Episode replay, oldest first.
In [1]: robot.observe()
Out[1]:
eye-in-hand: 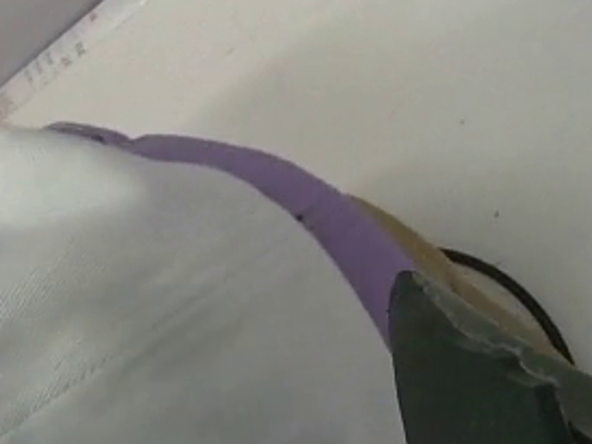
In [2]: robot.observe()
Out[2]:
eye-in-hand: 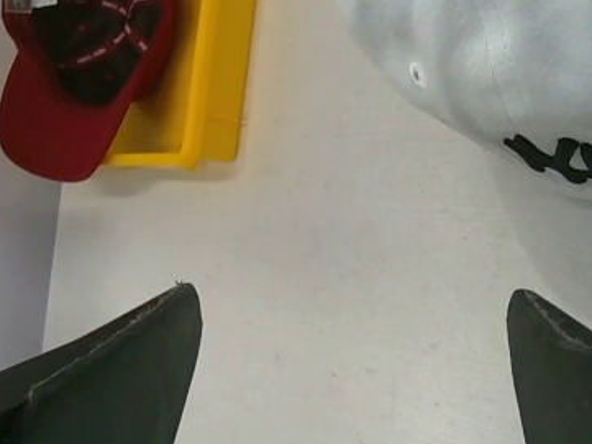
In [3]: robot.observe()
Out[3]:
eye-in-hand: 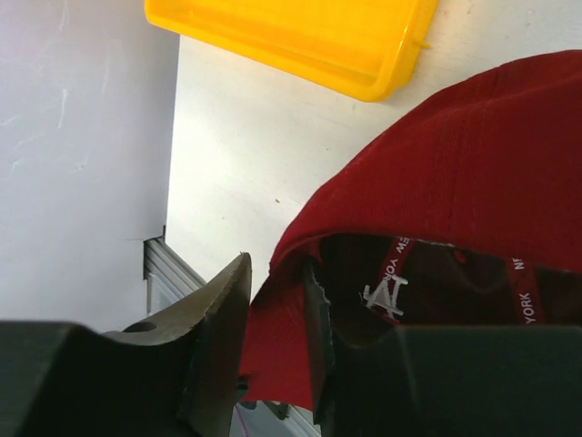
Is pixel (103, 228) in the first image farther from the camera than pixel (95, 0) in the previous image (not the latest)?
nope
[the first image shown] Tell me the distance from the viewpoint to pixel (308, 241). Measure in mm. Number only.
193
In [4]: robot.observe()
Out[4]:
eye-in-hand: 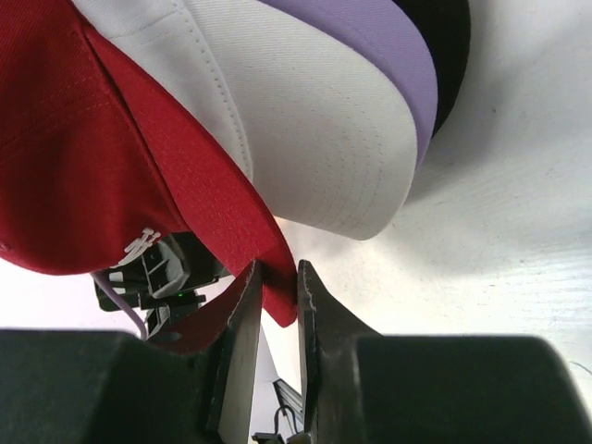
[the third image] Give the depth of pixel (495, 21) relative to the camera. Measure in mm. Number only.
258
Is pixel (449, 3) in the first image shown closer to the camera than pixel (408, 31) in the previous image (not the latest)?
nope
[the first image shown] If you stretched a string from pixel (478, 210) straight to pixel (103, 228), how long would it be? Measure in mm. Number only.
226
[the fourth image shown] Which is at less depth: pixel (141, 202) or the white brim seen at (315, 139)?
white brim seen at (315, 139)
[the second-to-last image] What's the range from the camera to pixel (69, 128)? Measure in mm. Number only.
515
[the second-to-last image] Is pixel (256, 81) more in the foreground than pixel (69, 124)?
yep
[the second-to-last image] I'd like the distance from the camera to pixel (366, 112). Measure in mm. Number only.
342
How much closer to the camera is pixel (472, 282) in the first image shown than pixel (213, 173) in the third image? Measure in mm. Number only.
153
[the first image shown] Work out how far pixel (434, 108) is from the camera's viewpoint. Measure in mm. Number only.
398
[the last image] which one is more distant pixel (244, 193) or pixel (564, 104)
pixel (564, 104)
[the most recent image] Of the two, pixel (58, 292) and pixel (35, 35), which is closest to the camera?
pixel (35, 35)
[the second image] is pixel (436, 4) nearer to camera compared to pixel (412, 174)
yep
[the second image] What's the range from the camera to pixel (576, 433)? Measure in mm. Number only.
91
